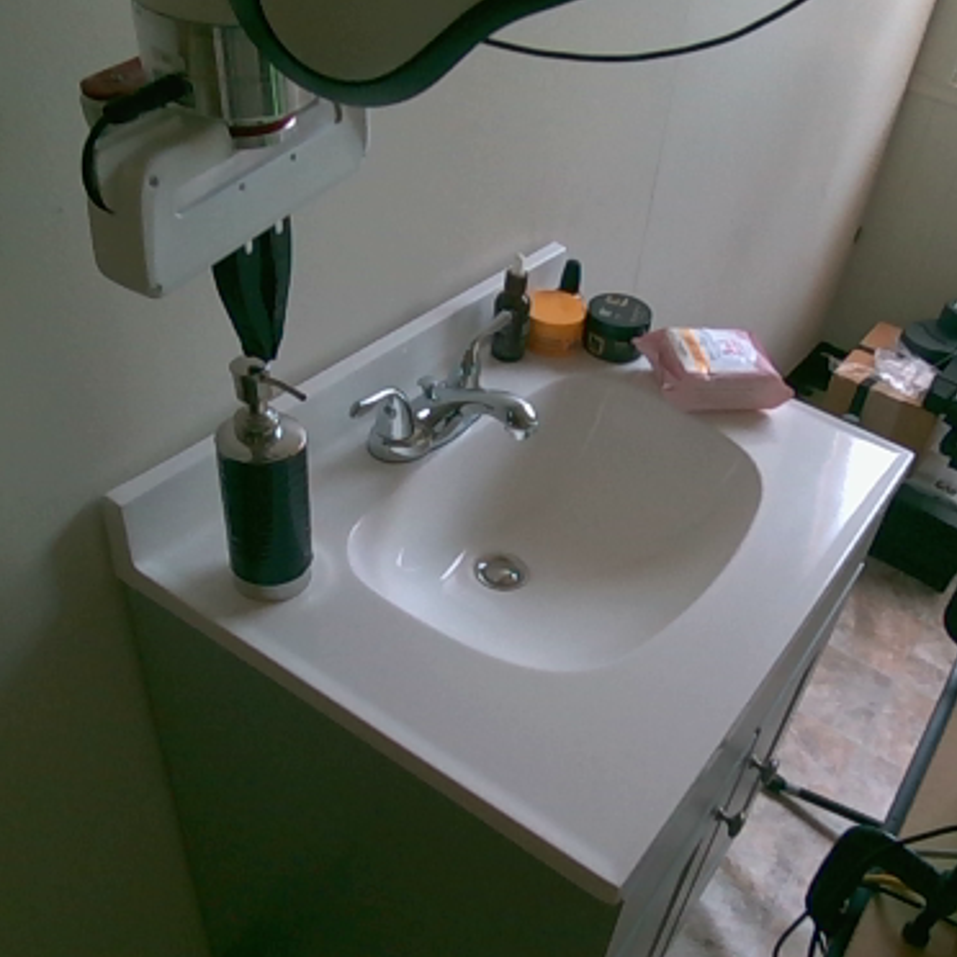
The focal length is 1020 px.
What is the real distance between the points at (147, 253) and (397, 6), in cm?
20.4
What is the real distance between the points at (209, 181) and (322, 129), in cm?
9.5
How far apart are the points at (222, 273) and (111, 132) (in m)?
0.133
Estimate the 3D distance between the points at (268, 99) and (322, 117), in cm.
8.7
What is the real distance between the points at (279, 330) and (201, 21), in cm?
21.1
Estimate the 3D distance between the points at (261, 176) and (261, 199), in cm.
1.3
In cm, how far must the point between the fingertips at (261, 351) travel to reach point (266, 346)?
1.8
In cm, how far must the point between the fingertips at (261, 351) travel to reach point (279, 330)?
2.2
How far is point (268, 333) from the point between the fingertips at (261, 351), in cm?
2.4
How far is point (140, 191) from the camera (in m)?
0.498
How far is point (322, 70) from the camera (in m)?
0.410
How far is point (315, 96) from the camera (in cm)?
43.0
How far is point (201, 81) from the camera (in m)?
0.502
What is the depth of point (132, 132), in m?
0.496
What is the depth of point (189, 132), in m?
0.513
